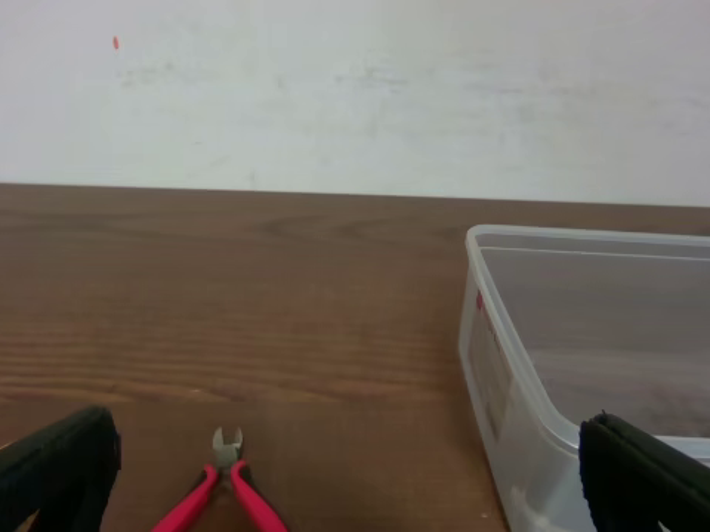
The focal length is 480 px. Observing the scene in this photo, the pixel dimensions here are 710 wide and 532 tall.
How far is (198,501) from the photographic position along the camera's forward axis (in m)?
0.247

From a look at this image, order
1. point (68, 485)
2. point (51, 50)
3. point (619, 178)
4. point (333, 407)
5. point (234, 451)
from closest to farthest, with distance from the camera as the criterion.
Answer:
1. point (68, 485)
2. point (234, 451)
3. point (333, 407)
4. point (51, 50)
5. point (619, 178)

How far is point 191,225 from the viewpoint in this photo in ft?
1.683

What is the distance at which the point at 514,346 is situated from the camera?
0.221 meters

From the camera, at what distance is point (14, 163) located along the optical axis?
1.852 feet

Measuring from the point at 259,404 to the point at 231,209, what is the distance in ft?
0.966

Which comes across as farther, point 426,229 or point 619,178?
point 619,178

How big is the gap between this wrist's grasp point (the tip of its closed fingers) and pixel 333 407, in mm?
229

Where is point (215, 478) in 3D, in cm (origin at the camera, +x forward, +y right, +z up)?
(26.1, -7.6, -11.6)

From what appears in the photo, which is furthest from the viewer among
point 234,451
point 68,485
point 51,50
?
point 51,50

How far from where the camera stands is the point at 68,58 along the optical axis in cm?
51.0

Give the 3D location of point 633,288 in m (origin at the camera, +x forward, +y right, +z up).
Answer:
(0.344, 0.200, -0.017)

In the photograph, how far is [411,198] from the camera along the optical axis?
60.9 centimetres

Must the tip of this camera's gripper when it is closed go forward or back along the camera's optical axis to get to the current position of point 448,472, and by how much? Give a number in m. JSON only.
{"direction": "forward", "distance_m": 0.185}

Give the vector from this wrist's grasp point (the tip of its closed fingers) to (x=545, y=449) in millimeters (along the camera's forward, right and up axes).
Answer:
(97, 78, -40)

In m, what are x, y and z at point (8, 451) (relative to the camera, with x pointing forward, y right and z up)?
(0.072, -0.052, -0.028)

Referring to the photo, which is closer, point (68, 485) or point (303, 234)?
point (68, 485)

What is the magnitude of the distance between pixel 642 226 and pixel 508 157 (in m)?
0.185

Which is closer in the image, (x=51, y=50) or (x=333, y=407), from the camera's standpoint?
(x=333, y=407)

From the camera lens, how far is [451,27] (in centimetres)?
51.0

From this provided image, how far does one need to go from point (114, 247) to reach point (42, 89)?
0.219 meters

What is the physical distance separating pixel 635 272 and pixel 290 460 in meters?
0.262

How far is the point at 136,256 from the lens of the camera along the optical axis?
45.5 cm

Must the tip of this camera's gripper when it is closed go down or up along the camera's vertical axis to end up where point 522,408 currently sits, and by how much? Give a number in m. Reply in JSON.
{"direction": "down", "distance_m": 0.027}

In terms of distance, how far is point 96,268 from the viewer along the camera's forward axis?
43.3 cm

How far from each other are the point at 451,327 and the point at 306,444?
16.2 centimetres

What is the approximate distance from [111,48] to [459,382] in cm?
48.7
